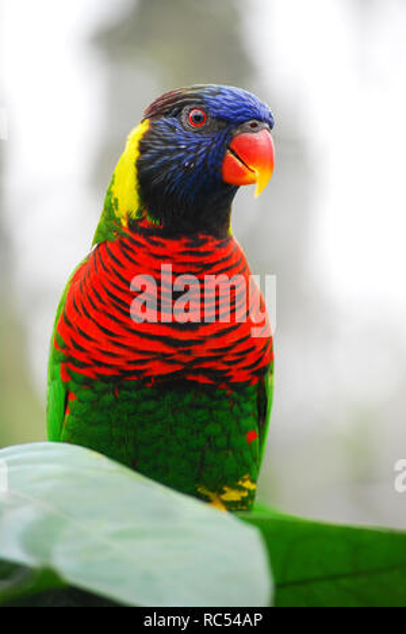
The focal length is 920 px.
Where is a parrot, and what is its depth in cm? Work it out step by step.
Pixel: (172, 308)
Edge pixels: (160, 482), (196, 84)
Size in the image = sqrt((196 - 160)**2 + (482 - 84)**2) = 400 px
Actual size ~ 14.5 cm
Depth = focal length * actual size / size in the image = 920 * 14.5 / 400 = 33.4 cm
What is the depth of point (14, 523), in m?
0.174
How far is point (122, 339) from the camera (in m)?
0.321
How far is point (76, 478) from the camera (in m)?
0.177
